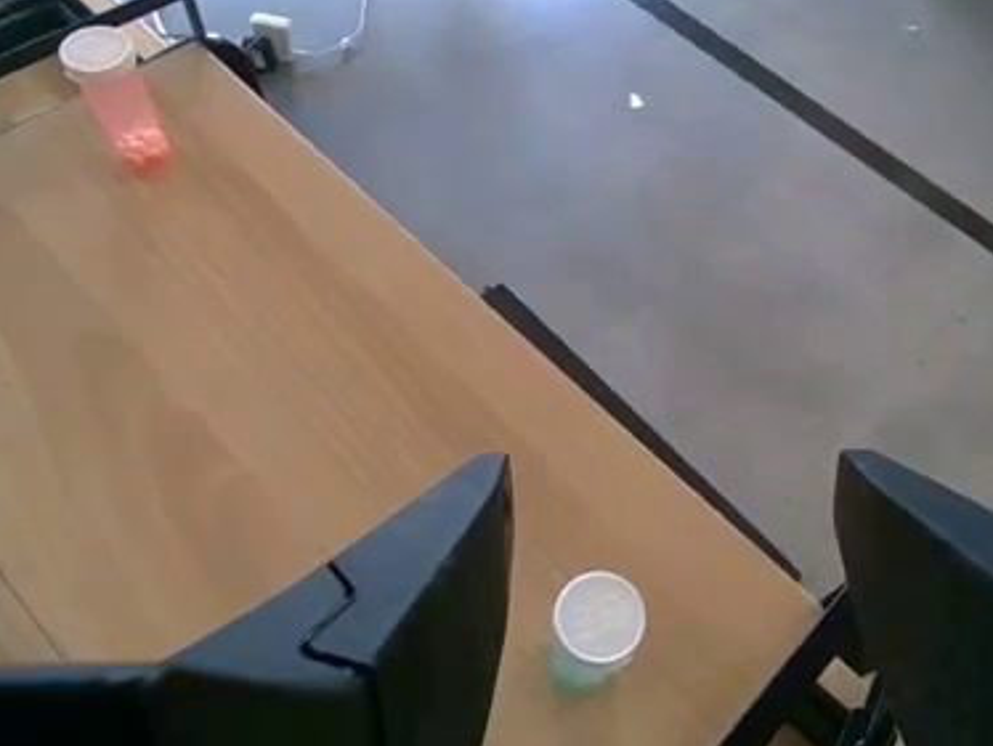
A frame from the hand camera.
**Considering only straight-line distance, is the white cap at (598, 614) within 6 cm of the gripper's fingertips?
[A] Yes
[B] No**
B

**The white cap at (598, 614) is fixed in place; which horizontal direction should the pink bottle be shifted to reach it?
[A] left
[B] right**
B

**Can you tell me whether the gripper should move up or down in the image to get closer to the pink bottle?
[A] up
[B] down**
A

